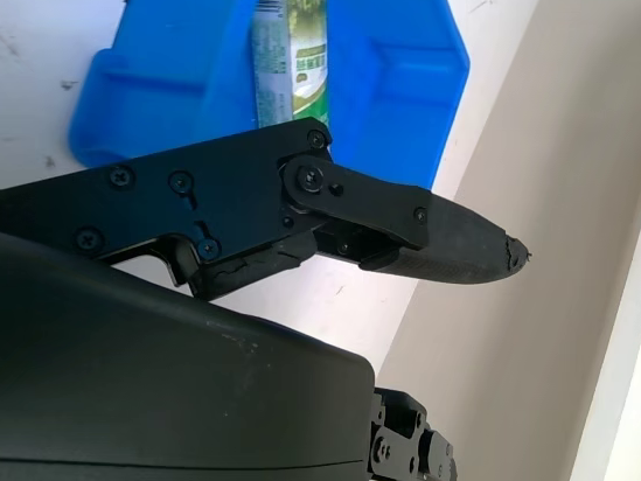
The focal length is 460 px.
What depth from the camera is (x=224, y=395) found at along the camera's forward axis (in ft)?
0.219

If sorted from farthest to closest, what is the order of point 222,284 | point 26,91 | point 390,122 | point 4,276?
point 390,122, point 26,91, point 222,284, point 4,276

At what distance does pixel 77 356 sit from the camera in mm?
54

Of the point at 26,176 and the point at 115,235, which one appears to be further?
the point at 26,176

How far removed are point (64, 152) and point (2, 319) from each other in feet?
0.430

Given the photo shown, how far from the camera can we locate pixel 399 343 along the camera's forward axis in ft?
1.787

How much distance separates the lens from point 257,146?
82mm

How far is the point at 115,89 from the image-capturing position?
0.538 ft

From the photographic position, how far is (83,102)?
0.161m

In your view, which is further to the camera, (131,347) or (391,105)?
(391,105)

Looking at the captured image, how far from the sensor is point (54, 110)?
0.154 m

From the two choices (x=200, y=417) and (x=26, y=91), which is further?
(x=26, y=91)

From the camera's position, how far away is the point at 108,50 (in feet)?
0.535

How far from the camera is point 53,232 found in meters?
0.065

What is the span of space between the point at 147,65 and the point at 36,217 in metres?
0.113

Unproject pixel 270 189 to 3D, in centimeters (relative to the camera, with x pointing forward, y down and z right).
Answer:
(8.2, -0.9, -0.9)

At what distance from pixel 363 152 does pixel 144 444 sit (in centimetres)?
30.0

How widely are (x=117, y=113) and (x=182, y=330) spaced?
127 millimetres

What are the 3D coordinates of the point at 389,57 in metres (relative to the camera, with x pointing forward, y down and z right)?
(0.335, -0.134, 0.051)

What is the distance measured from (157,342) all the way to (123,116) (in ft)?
0.413

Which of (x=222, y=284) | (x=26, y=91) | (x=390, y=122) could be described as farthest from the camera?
(x=390, y=122)

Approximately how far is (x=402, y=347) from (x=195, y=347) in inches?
19.83

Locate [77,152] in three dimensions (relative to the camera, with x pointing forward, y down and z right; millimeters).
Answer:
(163, -31, -84)
